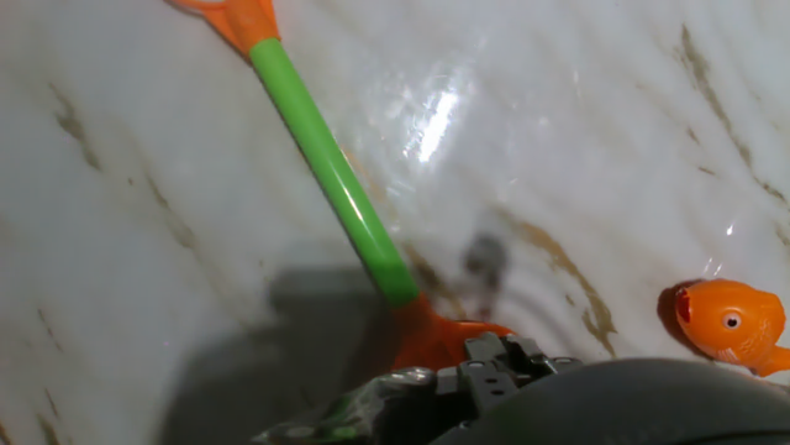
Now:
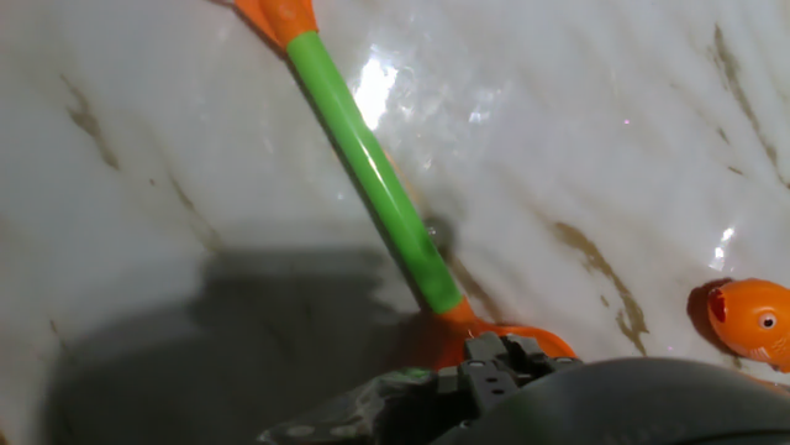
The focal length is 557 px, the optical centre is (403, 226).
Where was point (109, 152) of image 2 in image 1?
[91, 155]
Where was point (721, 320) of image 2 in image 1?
[686, 320]
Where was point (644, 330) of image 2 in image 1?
[612, 330]
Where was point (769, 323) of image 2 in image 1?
[733, 323]
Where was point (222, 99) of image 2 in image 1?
[195, 104]
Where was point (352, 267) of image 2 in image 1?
[318, 264]
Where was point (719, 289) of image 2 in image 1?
[685, 290]
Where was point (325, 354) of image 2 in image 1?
[292, 347]
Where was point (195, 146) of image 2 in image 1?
[170, 148]
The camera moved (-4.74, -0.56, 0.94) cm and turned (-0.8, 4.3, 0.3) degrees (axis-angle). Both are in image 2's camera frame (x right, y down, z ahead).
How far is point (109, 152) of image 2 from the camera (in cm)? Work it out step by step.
Match in image 1: (91, 155)
Lens distortion: small
Without the rotation = (91, 155) rotated by (0.8, -4.3, -0.3) degrees = (32, 145)
Disparity in x = 32 − 109 = -77 px
Pixels from centre = 32 − 403 = -371 px
Depth = (focal length × move right − pixels from centre × move ahead) ÷ disparity = (557 × (-4.74) − (-371) × 0.94) ÷ (-77) = (-2640.18 − (-348.74)) ÷ (-77) = -2291.44 ÷ (-77) = 29.8 cm
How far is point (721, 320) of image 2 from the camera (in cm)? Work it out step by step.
Match in image 1: (686, 320)
Lens distortion: small
Without the rotation = (686, 320) rotated by (0.8, -4.3, -0.3) degrees = (635, 308)
Disparity in x = 635 − 721 = -86 px
Pixels from centre = 635 − 403 = 232 px
Depth = (focal length × move right − pixels from centre × move ahead) ÷ disparity = (557 × (-4.74) − 232 × 0.94) ÷ (-86) = (-2640.18 − 218.08) ÷ (-86) = -2858.26 ÷ (-86) = 33.2 cm
